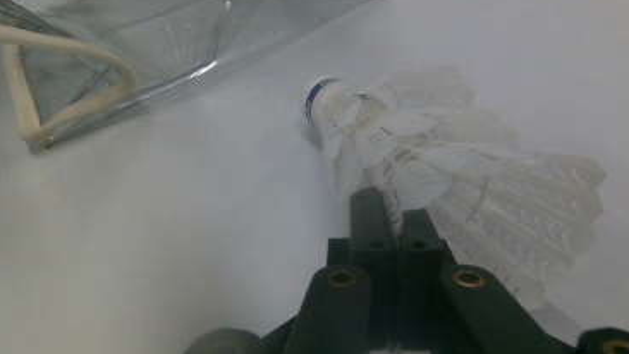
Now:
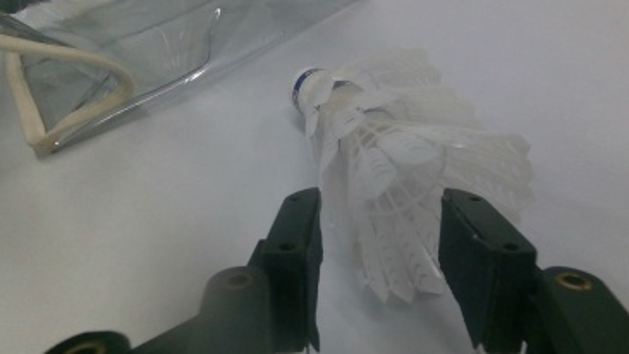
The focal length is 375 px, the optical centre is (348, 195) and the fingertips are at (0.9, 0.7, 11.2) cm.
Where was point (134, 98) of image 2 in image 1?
[137, 93]
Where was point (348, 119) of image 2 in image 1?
[374, 136]
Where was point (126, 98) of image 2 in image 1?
[127, 93]
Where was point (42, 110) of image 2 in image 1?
[38, 101]
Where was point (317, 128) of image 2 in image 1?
[337, 141]
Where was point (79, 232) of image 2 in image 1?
[72, 237]
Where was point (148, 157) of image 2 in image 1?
[148, 157]
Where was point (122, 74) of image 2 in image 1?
[123, 67]
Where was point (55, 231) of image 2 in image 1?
[46, 234]
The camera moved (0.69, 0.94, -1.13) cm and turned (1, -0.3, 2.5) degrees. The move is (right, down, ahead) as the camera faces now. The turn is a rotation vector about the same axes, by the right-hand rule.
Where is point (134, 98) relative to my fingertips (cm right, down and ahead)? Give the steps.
Same point in image 1: (137, 93)
Lens distortion: small
With the camera's turn undone = (137, 93) rotated by (-1, 0.3, -2.5) degrees = (136, 109)
Shift in y = 109 - 98 = 11 px
Pixels from centre = 109 - 195 = -86 px
Depth = (focal length × move down - pixels from centre × move ahead) / shift = (375 × 0.94 - (-86) × (-1.13)) / 11 = (352.5 - 97.18) / 11 = 255.32 / 11 = 23.2 cm
Right of the camera = (x - centre x) × depth / focal length = (134 - 348) × 23.2 / 375 = -13.2 cm
Down from the camera = (y - centre y) × depth / focal length = (98 - 195) × 23.2 / 375 = -6.0 cm
From the fingertips = (right, down, depth) - fingertips = (-13.2, -6.0, 23.2) - (0.9, 0.7, 11.2) = (-14.1, -6.7, 12.0) cm
Between the fingers? no
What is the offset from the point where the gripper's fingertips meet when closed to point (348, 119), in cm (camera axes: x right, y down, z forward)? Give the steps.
Same point in image 1: (374, 136)
Lens distortion: small
With the camera's turn undone = (374, 136) rotated by (-1, 0.3, -2.5) degrees = (373, 142)
Shift in x = 373 - 348 = 25 px
Pixels from centre = 373 - 348 = 25 px
Depth = (focal length × move right - pixels from centre × move ahead) / shift = (375 × 0.69 - 25 × (-1.13)) / 25 = (258.75 - (-28.25)) / 25 = 287 / 25 = 11.5 cm
Right of the camera = (x - centre x) × depth / focal length = (348 - 348) × 11.5 / 375 = 0.0 cm
Down from the camera = (y - centre y) × depth / focal length = (119 - 195) × 11.5 / 375 = -2.3 cm
From the fingertips = (right, down, depth) - fingertips = (0.0, -2.3, 11.5) - (0.9, 0.7, 11.2) = (-0.9, -3.0, 0.3) cm
Between the fingers? no
